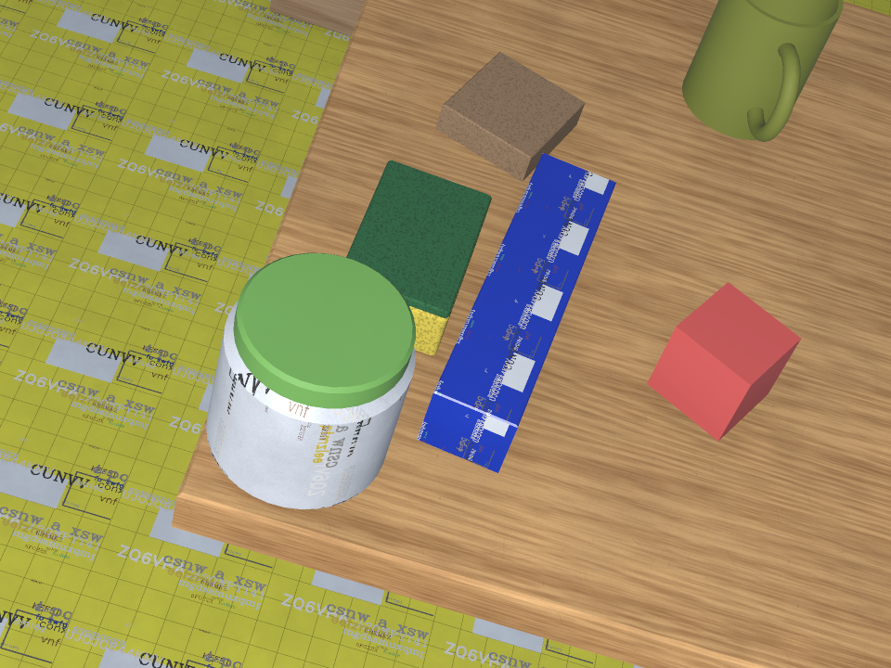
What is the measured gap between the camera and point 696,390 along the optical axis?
895 mm

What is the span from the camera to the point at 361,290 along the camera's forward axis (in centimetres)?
78.8

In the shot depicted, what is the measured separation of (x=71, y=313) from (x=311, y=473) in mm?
1298

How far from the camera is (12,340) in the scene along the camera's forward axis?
1984mm

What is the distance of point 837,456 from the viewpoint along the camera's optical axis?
915mm

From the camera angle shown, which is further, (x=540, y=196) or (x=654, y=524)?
(x=540, y=196)

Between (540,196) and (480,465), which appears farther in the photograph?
(540,196)

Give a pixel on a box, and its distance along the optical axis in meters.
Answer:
(516, 314), 0.873 meters

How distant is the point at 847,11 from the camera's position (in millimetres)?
1171

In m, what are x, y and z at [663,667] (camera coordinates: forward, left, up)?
(0.835, -0.105, -0.162)

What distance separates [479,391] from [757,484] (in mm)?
163

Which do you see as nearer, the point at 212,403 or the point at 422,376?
the point at 212,403

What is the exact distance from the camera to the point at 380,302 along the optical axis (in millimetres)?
786

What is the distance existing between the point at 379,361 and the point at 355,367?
1.2 centimetres

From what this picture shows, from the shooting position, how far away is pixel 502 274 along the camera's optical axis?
35.00 inches

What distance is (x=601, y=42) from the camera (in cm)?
109.2

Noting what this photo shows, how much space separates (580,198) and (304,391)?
0.252m

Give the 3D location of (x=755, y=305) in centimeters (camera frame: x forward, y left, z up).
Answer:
(90.3, -16.2, 1.5)
